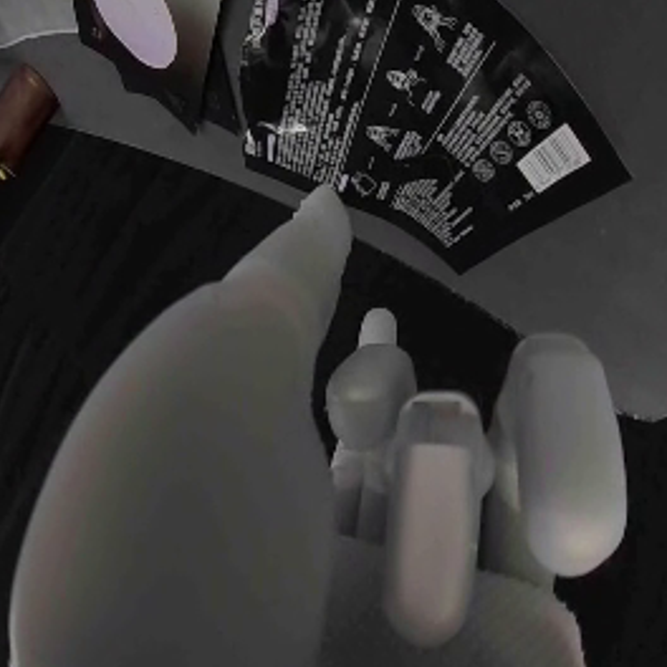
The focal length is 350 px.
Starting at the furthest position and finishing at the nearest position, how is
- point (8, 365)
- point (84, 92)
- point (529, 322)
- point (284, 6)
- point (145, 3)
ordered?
1. point (8, 365)
2. point (84, 92)
3. point (529, 322)
4. point (145, 3)
5. point (284, 6)

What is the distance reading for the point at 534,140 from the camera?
5.17 inches

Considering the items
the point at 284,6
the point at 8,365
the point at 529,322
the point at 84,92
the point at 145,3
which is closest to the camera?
the point at 284,6

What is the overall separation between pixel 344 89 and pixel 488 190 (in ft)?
0.28

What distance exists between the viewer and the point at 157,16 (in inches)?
6.52

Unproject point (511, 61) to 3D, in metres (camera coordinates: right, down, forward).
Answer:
(0.072, -0.086, 0.113)

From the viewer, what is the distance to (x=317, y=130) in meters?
0.18

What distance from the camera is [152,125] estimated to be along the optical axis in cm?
29.2

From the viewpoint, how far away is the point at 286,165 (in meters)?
0.20

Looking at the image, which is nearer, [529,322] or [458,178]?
[458,178]

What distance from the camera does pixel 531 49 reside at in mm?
104

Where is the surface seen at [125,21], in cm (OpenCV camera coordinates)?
(-13.8, -18.1, 17.7)

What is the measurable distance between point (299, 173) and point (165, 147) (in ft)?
0.67

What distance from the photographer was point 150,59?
20.3 cm

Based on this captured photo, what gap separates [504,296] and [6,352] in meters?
1.22

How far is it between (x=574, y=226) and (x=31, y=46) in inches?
20.95

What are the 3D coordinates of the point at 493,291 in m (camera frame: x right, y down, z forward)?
(0.111, -0.024, 0.225)

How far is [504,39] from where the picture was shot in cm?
10.8

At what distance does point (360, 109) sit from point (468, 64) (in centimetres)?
5.9

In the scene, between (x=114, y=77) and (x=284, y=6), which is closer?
(x=284, y=6)

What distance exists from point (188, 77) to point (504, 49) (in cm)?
19.7

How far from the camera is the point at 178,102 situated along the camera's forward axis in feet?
0.76
